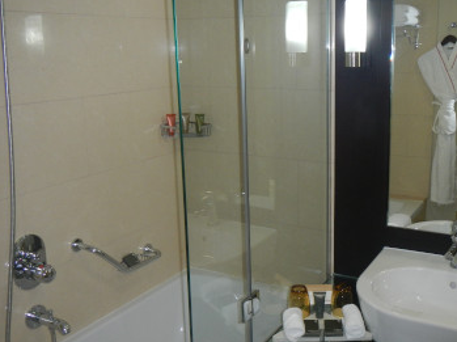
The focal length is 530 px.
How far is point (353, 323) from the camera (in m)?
1.729
